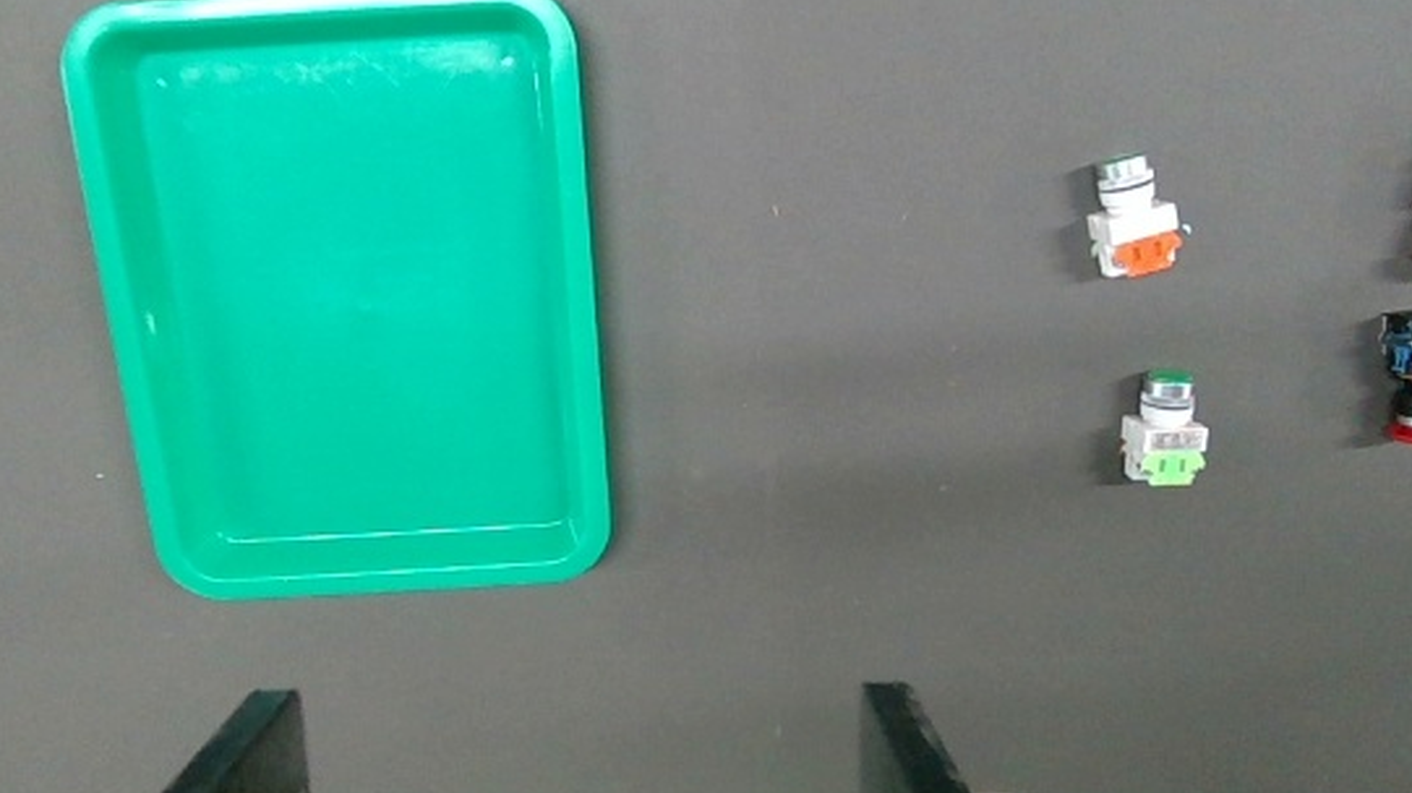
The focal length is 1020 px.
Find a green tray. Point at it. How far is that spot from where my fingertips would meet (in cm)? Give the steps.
Where the fingertips would meet: pixel (586, 758), depth ≈ 16.4 cm
Green tray: pixel (337, 207), depth ≈ 55.9 cm
Forward = object depth - fingertip depth = 55.9 - 16.4 = 39.5 cm
Right of the fingertips ≈ -16.2 cm
Down from the fingertips ≈ -15.6 cm
Straight-line distance = sqrt(forward^2 + right^2 + down^2) = sqrt(39.5^2 + (-16.2)^2 + (-15.6)^2) = 45.5 cm
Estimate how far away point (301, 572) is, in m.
0.593
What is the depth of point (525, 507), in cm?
60.6
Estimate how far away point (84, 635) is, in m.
0.627
